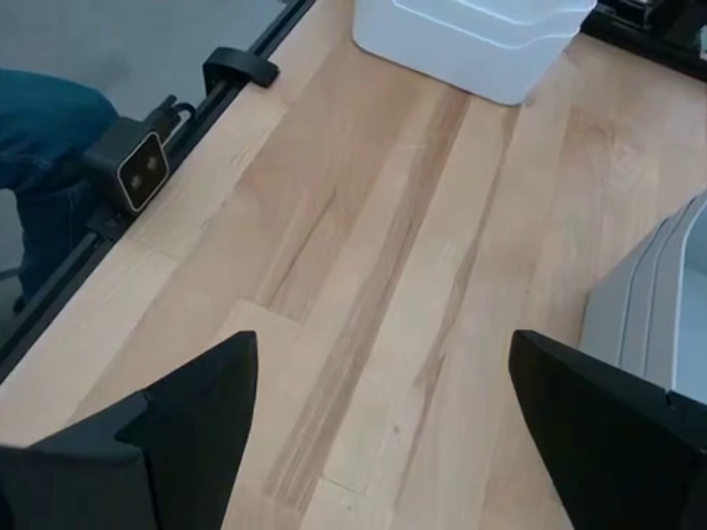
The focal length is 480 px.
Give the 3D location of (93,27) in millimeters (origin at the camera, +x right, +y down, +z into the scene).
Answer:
(-833, -761, 1483)

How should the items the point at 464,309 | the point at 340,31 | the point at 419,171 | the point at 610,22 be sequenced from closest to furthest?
the point at 464,309 → the point at 419,171 → the point at 340,31 → the point at 610,22

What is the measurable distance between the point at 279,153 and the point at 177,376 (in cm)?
31.3

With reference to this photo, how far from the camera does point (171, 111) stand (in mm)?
337

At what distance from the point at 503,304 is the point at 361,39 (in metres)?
0.274

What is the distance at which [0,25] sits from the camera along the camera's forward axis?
4.644 feet

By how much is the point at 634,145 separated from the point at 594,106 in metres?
0.054

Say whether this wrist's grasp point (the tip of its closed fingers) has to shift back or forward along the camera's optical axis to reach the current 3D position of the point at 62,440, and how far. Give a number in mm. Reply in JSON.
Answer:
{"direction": "back", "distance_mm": 52}

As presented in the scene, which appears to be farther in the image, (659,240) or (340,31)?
(340,31)

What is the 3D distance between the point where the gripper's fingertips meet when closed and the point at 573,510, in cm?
4.7

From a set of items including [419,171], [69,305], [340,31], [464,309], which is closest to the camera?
[69,305]

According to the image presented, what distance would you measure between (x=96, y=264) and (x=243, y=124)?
0.159 m

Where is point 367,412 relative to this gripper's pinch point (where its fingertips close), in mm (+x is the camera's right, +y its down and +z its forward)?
(1, 69, 174)

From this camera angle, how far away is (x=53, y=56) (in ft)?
4.569

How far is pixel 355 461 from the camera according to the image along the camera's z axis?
26.9cm

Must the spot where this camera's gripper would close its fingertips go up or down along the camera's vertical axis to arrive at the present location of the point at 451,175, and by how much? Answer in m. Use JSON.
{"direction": "up", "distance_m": 0.092}

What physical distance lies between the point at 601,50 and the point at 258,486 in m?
0.547

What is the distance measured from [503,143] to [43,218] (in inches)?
25.92

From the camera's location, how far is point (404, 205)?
367 millimetres

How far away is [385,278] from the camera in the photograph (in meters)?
0.332

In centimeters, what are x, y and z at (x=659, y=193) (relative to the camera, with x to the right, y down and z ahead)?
(27.0, -6.3, 42.6)

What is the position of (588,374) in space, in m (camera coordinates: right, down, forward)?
(0.040, 0.019, 0.082)

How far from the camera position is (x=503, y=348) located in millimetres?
322

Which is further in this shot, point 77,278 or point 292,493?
point 77,278

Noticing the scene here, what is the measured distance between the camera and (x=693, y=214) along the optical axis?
26.7 cm

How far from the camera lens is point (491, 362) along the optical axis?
31.5 centimetres

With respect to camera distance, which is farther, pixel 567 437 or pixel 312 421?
pixel 312 421
